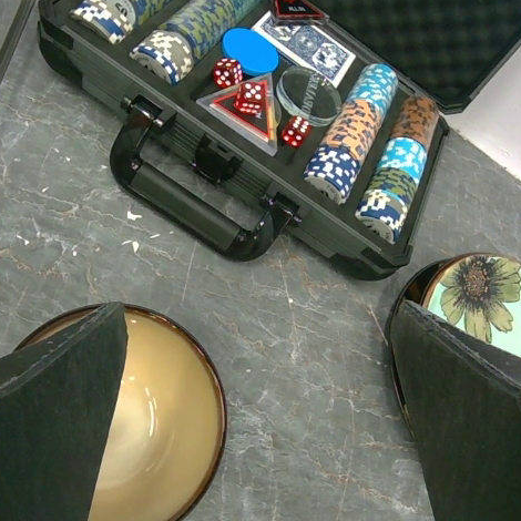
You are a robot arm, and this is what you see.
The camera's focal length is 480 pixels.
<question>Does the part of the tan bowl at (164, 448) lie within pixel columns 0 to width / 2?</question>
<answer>Yes.</answer>
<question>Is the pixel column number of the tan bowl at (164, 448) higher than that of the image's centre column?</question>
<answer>No.</answer>
